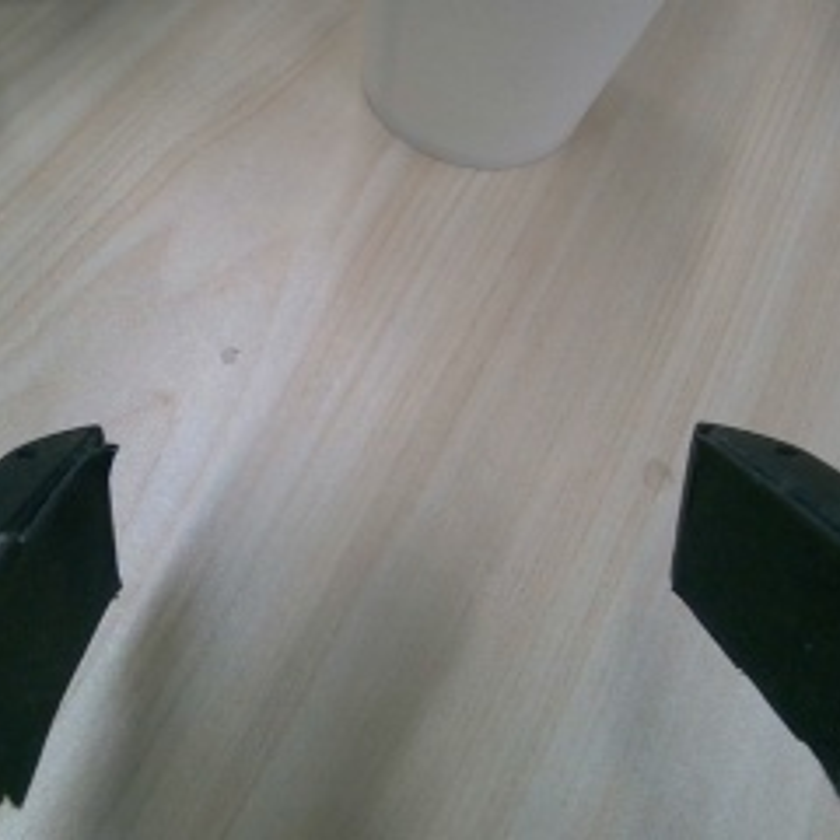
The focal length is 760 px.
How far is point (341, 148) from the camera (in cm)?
16.9
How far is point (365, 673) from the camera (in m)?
0.12
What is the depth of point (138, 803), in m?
0.12
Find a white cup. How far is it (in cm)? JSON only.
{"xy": [488, 71], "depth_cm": 14.8}
